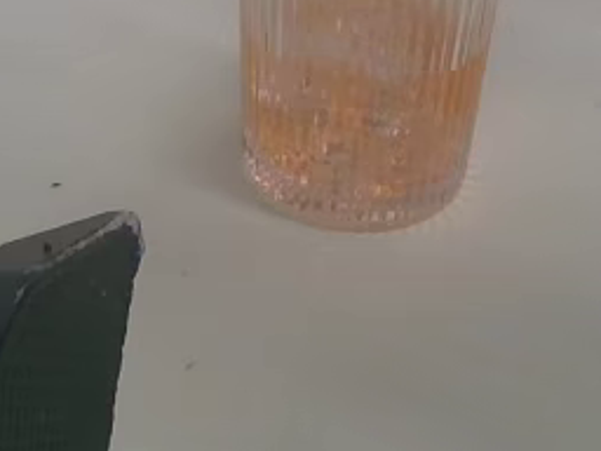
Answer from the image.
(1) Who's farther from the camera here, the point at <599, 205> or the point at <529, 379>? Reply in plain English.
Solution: The point at <599, 205>, I'd say.
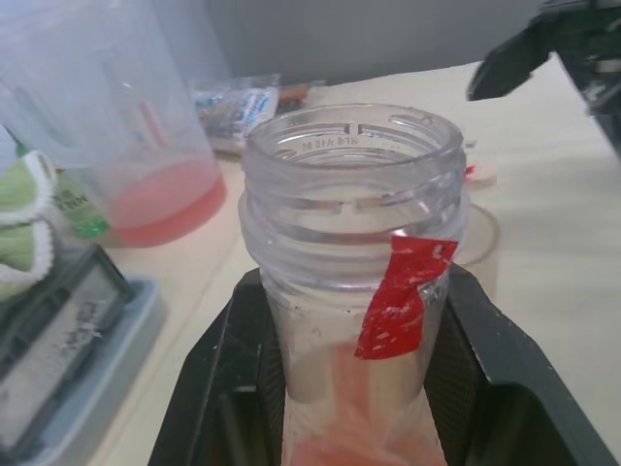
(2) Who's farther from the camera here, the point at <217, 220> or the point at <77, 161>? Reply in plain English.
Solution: The point at <217, 220>, I'd say.
